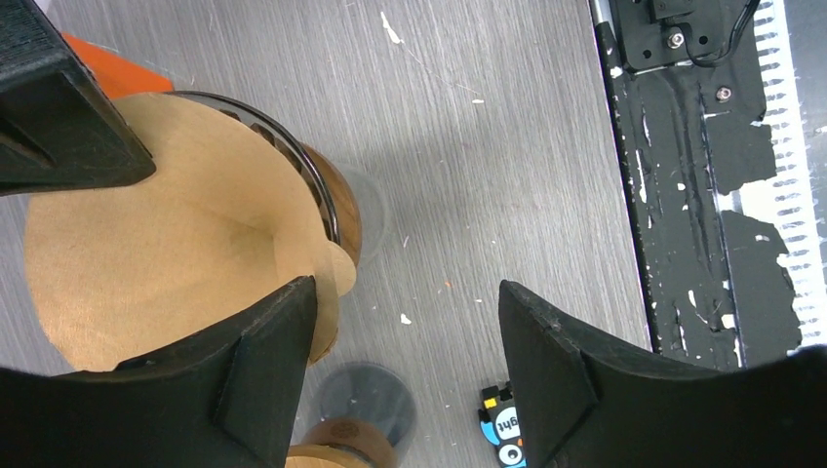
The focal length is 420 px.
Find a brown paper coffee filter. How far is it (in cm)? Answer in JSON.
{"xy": [156, 253], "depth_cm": 16.1}
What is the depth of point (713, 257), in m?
0.327
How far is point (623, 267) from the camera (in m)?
0.335
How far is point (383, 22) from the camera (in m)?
0.330
